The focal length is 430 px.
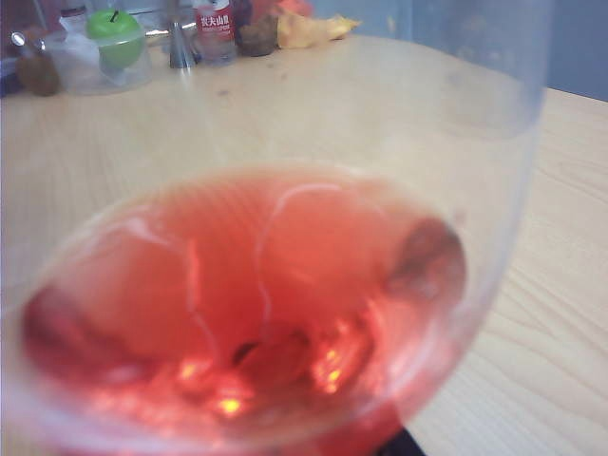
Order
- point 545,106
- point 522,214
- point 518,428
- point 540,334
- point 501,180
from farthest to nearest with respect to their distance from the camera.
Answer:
point 545,106 → point 501,180 → point 522,214 → point 540,334 → point 518,428

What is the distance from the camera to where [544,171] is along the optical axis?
0.375 metres

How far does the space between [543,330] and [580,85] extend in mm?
475

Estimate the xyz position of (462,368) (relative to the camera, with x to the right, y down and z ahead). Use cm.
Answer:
(7.5, 6.9, 21.3)

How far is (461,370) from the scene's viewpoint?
8.31 inches

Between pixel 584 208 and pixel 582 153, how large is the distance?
10.6 cm

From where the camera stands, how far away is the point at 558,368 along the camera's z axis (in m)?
0.208

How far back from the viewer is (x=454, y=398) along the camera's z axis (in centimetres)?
19.9

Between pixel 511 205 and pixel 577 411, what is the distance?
7.05 inches

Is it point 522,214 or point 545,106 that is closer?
point 522,214

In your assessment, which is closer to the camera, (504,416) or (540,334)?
(504,416)

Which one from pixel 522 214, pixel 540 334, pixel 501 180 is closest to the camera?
pixel 540 334

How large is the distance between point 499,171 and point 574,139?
113 mm

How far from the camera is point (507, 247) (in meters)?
0.290

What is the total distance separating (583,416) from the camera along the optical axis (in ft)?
0.612

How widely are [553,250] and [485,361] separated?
112mm

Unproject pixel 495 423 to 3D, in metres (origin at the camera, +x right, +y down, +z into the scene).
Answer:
(0.080, 0.085, 0.187)

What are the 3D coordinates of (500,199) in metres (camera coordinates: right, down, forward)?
(0.151, -0.022, 0.343)

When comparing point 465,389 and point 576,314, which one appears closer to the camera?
point 465,389

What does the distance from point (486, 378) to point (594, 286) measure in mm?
101

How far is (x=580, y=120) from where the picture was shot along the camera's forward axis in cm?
46.9

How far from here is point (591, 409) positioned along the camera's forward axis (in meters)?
0.189

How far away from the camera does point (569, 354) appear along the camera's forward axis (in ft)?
0.703
